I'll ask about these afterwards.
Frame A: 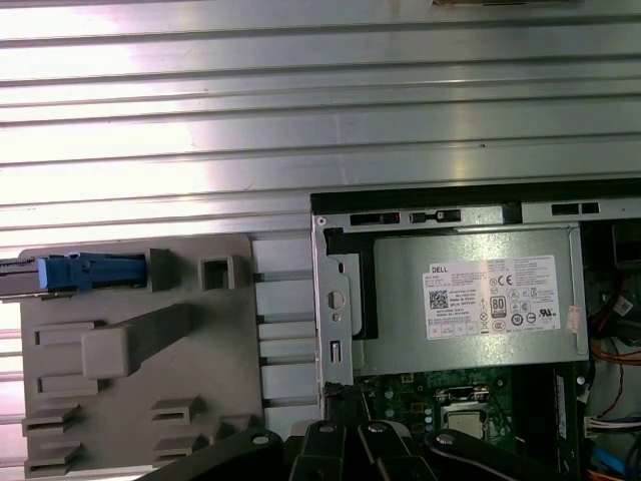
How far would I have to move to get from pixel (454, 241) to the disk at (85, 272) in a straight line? Roughly 22.5 centimetres.
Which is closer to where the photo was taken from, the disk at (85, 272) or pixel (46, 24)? Going with the disk at (85, 272).
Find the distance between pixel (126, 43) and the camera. Pixel (126, 43) sits about 38.3 centimetres away.
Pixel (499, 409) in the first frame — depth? I'd say 35.7 centimetres.
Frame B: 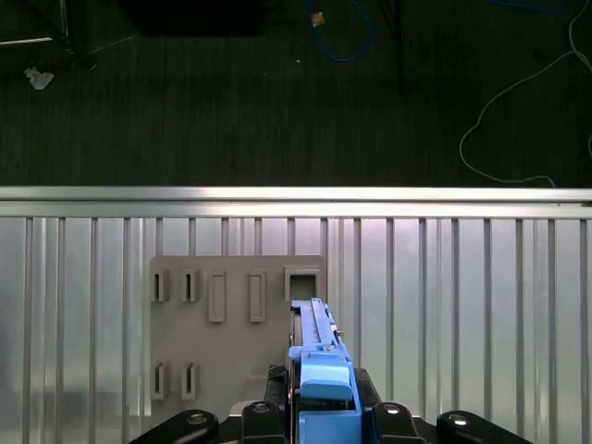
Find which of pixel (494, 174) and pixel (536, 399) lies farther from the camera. My answer is pixel (494, 174).
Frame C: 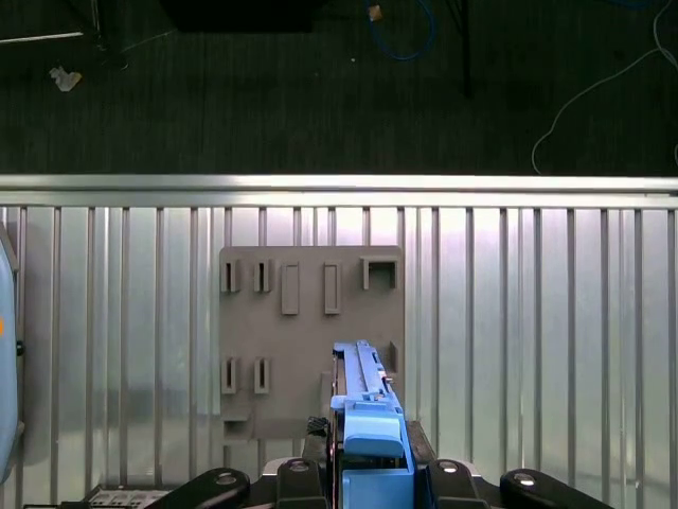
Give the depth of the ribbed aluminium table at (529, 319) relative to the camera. The camera is 48.5 centimetres from the ribbed aluminium table at (529, 319).
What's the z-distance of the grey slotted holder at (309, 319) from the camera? 47.0 centimetres from the camera.
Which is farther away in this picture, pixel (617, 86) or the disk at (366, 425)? Pixel (617, 86) is more distant.
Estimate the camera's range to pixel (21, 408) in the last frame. The depth is 47.0 centimetres.
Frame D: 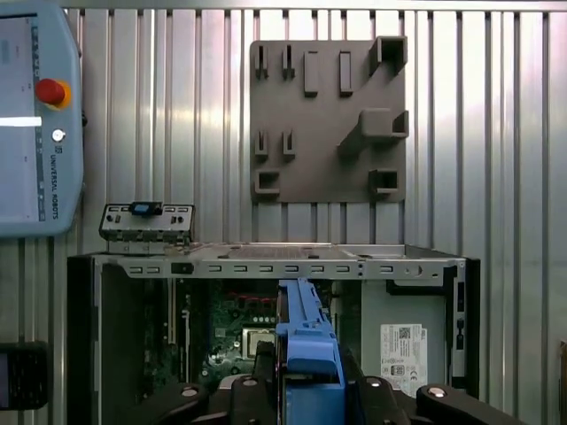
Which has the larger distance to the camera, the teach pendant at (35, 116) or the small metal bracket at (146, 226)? The teach pendant, I'd say.
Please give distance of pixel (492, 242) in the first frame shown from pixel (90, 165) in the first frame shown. approx 36.3 centimetres
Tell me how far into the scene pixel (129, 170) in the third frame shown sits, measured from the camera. The camera is 130.4 centimetres from pixel (129, 170) in the third frame shown.
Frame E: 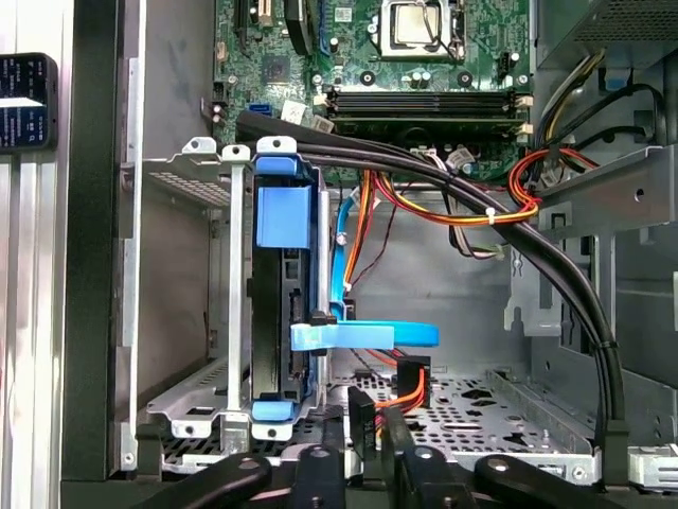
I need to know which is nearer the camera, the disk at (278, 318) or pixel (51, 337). The disk at (278, 318) is closest.
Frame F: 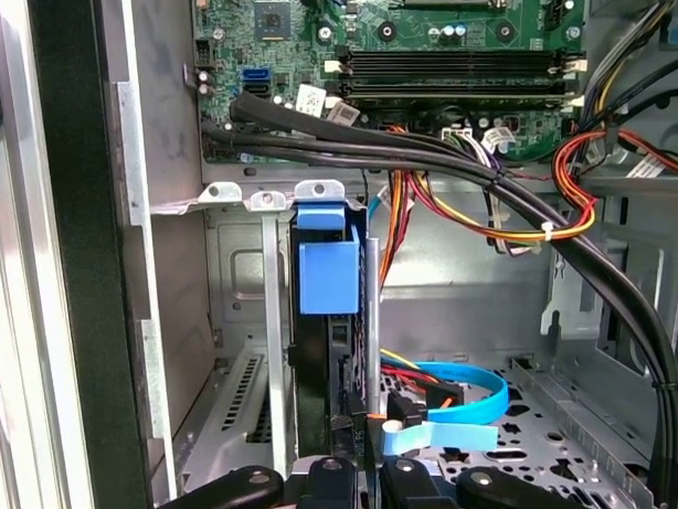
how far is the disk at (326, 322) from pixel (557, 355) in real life Around 23.3 centimetres.
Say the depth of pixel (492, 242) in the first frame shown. It's 22.4 centimetres away.
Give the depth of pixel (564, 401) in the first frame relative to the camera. Maybe 33.7 centimetres.
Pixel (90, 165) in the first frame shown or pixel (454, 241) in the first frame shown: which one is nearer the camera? Pretty sure it's pixel (454, 241) in the first frame shown.
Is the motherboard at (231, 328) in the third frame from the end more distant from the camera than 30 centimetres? Yes
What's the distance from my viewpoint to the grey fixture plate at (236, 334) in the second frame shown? The depth is 42.8 centimetres.
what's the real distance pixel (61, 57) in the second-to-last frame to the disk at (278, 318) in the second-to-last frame Close to 32.8 centimetres.
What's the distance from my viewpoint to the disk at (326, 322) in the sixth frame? Estimated at 16.2 centimetres.
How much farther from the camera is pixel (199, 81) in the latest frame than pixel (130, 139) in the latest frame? Just about 13.2 centimetres.
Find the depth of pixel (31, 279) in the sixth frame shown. Approximately 31.1 centimetres.
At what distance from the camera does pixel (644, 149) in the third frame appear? Pixel (644, 149) in the third frame sits about 133.7 centimetres away.
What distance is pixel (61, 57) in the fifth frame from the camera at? That's 34.7 centimetres.
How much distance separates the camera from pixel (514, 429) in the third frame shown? It's roughly 48.4 centimetres from the lens.
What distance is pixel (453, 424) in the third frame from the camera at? That's 48.3 centimetres.
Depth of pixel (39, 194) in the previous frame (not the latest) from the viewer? It's about 34.8 centimetres away.
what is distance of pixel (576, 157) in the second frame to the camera About 128.5 centimetres from the camera.
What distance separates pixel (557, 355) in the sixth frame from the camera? I'd say 31.9 centimetres.
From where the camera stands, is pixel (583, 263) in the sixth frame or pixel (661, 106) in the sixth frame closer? That's pixel (583, 263) in the sixth frame.
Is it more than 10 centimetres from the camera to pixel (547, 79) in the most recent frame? Yes
